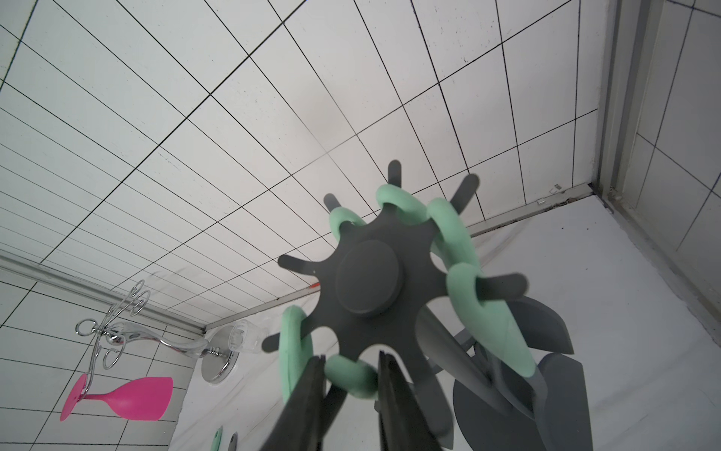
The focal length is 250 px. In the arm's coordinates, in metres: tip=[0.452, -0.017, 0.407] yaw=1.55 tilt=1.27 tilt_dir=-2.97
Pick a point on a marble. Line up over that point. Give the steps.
Marble: at (647, 353)
Where the gripper would land: (352, 369)
Gap right in the image ≈ 0.195 m
Gap up in the image ≈ 0.080 m
Image right, in the arm's axes = (cos(yaw), sin(yaw)) = (cos(1.55), sin(1.55)) = (0.021, 1.000)
Image up, in the arm's axes = (-sin(yaw), cos(yaw)) = (-1.000, 0.021)
Move = gap right × image right + gap up × image up = 0.195 × (0.021, 1.000) + 0.080 × (-1.000, 0.021) = (-0.076, 0.197) m
New position = tip + move = (0.452, -0.017) + (-0.076, 0.197) = (0.376, 0.180) m
Length of the move = √((-0.076)² + 0.197²) = 0.211 m
Lined up before moving (within 0.02 m)? 0.211 ≥ 0.02, so no
